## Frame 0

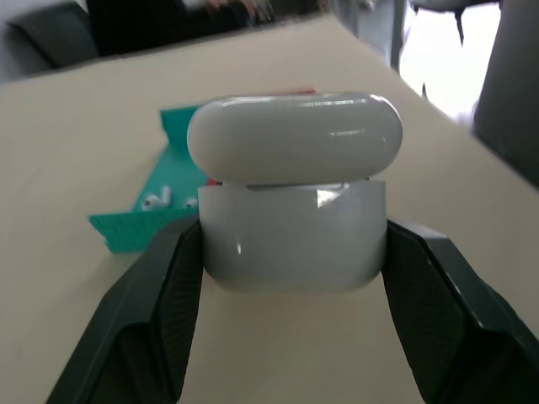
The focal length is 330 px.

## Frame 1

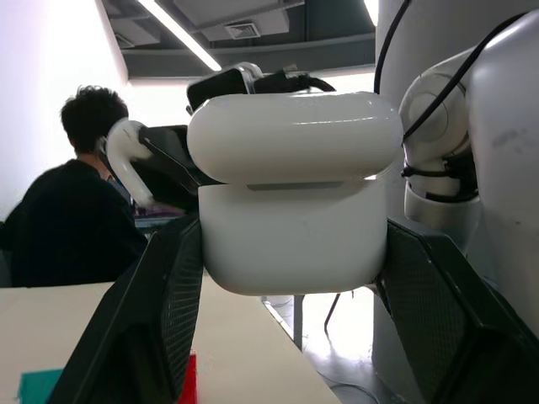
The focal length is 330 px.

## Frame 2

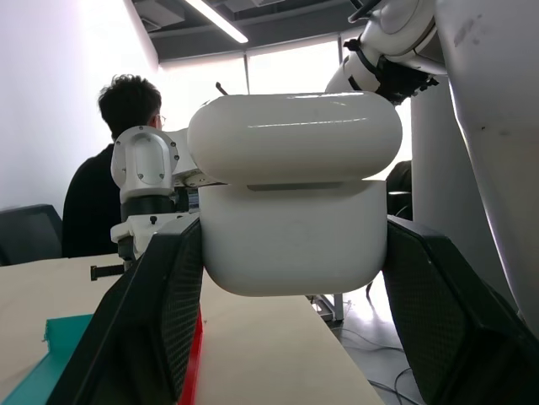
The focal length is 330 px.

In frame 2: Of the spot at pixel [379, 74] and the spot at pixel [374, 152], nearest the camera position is the spot at pixel [374, 152].
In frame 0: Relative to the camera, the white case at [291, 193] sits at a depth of 0.084 m.
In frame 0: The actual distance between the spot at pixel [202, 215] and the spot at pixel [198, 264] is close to 0.013 m.
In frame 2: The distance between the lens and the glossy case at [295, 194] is 0.083 m.
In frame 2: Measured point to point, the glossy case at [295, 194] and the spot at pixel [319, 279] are 0.023 m apart.
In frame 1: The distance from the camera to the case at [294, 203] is 0.084 m.
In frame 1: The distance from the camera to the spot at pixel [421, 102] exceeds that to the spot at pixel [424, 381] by 0.192 m.
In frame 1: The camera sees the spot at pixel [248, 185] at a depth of 0.084 m.
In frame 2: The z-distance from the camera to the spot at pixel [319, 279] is 0.085 m.
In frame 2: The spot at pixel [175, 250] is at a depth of 0.072 m.
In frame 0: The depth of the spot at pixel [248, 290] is 0.087 m.
